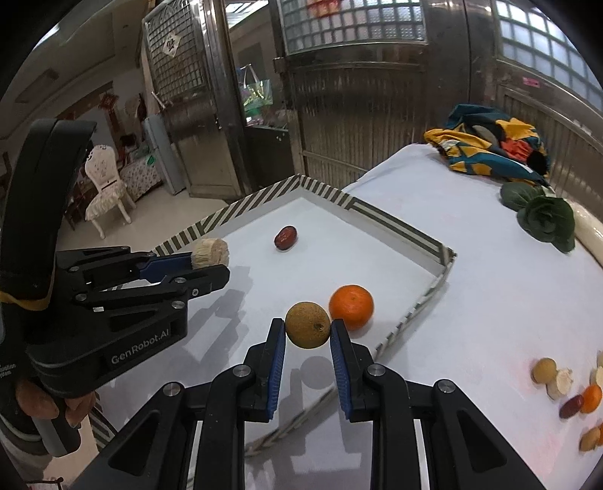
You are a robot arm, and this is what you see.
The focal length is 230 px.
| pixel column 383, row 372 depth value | 7 centimetres |
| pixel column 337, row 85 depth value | 66 centimetres |
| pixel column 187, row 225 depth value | 184 centimetres |
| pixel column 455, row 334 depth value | 16 centimetres |
